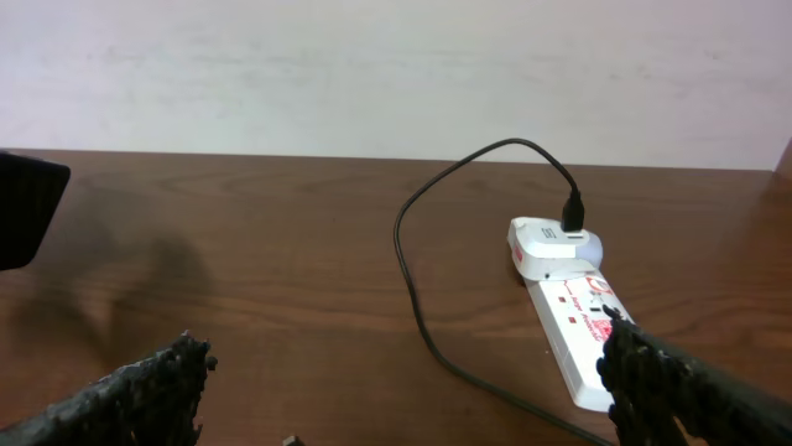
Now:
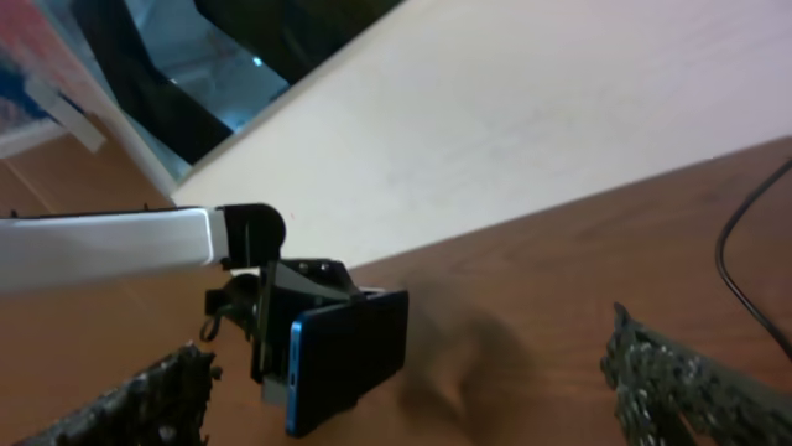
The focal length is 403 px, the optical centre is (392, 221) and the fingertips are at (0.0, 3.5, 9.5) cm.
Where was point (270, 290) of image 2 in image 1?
out of view
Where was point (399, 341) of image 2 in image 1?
[37, 227]
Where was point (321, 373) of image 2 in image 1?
out of view
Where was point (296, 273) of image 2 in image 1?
out of view
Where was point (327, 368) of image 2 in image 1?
out of view
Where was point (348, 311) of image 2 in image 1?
out of view
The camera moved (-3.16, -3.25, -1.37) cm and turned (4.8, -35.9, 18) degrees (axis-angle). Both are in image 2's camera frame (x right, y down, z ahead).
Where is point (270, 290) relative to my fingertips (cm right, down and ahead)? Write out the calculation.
Match in image 1: out of view, so can't triangulate
Estimated depth ≈ 32.8 cm
Right of the camera = (x − centre x) × depth / focal length = (270 − 392) × 32.8 / 403 = -9.9 cm
Down from the camera = (y − centre y) × depth / focal length = (290 − 221) × 32.8 / 403 = 5.6 cm
Offset = (right, down, depth) − fingertips = (-9.9, 5.6, 32.8) − (0.0, 3.5, 9.5) = (-9.9, 2.1, 23.3) cm
Is that point where the fingertips would close? no
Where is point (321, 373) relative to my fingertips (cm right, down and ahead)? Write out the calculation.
Match in image 1: out of view, so can't triangulate
Estimated depth ≈ 25.2 cm
Right of the camera = (x − centre x) × depth / focal length = (321 − 392) × 25.2 / 403 = -4.4 cm
Down from the camera = (y − centre y) × depth / focal length = (373 − 221) × 25.2 / 403 = 9.5 cm
Offset = (right, down, depth) − fingertips = (-4.4, 9.5, 25.2) − (0.0, 3.5, 9.5) = (-4.4, 6.0, 15.7) cm
Is that point where the fingertips would close? no
